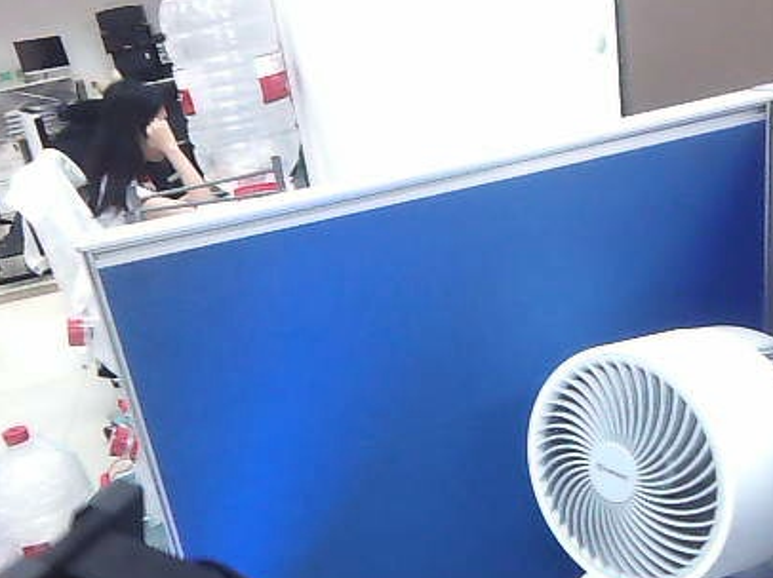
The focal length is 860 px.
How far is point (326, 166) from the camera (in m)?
1.99
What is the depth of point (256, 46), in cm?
198.0
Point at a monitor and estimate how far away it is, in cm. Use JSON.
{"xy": [44, 54], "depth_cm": 535.3}
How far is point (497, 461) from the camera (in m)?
0.80
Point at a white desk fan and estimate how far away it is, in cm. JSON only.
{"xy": [684, 462], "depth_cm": 62.2}
